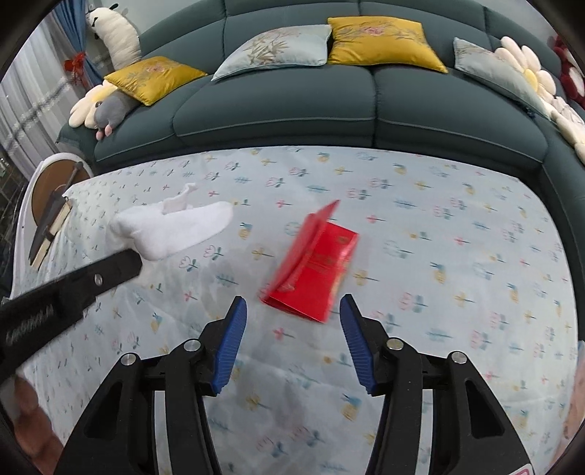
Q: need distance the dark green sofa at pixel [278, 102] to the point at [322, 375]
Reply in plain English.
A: It comes to 66.2 centimetres.
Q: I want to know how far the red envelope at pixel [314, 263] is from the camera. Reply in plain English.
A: Maybe 18.3 centimetres.
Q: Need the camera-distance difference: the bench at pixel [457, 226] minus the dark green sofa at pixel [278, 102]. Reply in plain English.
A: Approximately -37.1 centimetres.
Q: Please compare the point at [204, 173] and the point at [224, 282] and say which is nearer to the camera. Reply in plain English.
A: The point at [224, 282] sits closer.
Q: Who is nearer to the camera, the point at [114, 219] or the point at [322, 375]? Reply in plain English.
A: The point at [114, 219], it seems.
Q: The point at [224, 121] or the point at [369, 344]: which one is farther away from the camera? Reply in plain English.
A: The point at [224, 121], I'd say.
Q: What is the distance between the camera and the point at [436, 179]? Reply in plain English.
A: Roughly 22.8 centimetres from the viewpoint.
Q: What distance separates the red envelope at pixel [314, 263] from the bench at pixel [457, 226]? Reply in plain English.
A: The distance is about 15.8 centimetres.
